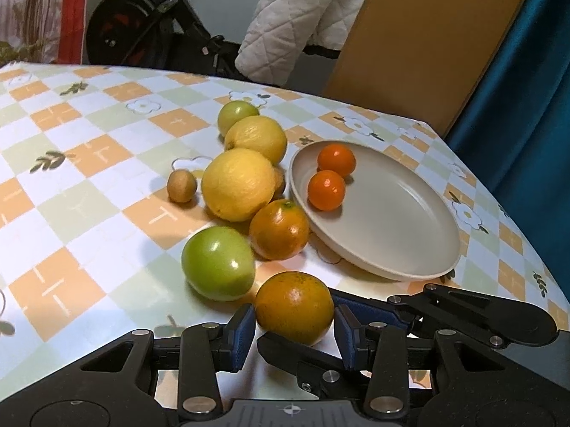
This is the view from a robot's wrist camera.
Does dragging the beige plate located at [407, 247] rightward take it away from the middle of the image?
Yes.
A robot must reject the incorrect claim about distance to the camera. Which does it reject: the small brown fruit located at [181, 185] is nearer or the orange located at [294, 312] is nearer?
The small brown fruit is nearer.
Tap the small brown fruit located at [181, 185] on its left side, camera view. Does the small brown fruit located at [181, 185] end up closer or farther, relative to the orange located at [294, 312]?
Closer.
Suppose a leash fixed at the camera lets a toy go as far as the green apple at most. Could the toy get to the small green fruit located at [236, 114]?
No.
